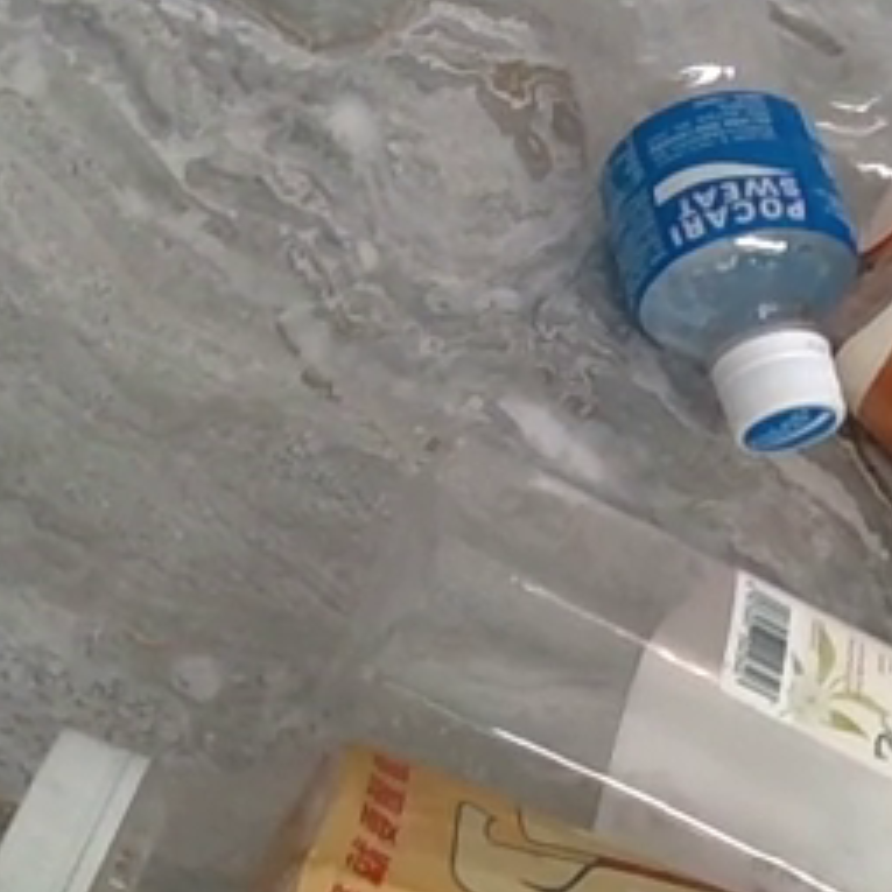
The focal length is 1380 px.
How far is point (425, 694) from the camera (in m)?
0.311
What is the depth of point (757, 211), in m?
0.349
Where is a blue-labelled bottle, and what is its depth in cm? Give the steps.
Position in the image: (722, 201)
Endpoints: (606, 216), (822, 158)
Apparent span = √((822 - 606)² + (216 - 158)²) = 224 px
Real span ≈ 6.0 cm
Distance = focal length × real span / apparent span = 1380 × 6.0 / 224 = 37.0 cm
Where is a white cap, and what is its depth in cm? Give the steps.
Position in the image: (54, 848)
Endpoints: (23, 805), (111, 848)
Apparent span = √((111 - 23)² + (848 - 805)²) = 98 px
Real span ≈ 1.6 cm
Distance = focal length × real span / apparent span = 1380 × 1.6 / 98 = 22.5 cm
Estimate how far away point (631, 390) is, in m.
0.383
